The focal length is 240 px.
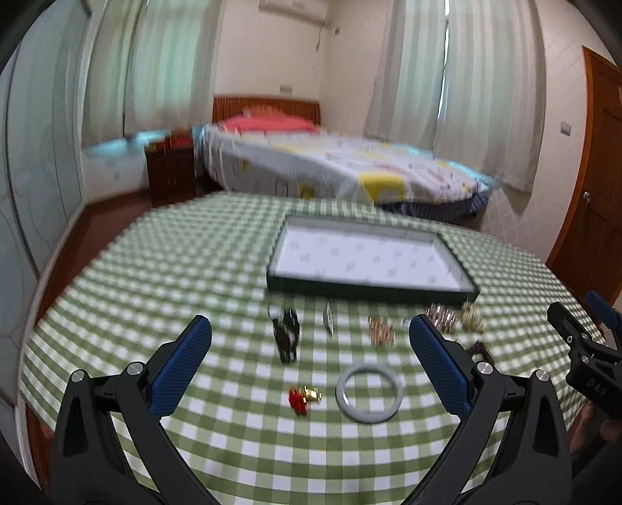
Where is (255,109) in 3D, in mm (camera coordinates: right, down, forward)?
(-564, -1419, 2060)

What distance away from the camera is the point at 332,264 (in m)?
0.398

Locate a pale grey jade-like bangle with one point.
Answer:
(369, 394)

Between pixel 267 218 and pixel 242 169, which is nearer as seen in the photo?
pixel 267 218

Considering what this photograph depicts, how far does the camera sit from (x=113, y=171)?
165.4cm

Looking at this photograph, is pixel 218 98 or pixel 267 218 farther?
pixel 218 98

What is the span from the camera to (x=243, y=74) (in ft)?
6.564

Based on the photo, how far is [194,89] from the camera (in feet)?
5.662

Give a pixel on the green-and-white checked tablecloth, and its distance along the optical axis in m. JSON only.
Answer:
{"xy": [187, 272], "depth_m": 0.341}

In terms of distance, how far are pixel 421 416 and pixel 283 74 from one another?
3098 millimetres

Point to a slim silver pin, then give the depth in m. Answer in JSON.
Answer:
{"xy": [329, 323], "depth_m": 0.287}

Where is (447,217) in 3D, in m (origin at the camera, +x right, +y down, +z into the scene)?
(0.779, -0.189, 1.210)

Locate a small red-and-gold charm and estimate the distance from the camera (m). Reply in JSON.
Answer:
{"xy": [304, 395], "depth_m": 0.199}

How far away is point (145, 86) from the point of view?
1388 millimetres

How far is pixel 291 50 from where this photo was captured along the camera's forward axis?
83.37 inches

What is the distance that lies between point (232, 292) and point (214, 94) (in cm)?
249.1

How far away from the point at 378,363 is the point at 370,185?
57.3 centimetres

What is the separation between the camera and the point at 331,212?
587 millimetres

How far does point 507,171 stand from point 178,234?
195.3 centimetres

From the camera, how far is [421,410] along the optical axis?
0.186 m

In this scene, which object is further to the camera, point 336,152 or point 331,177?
point 336,152
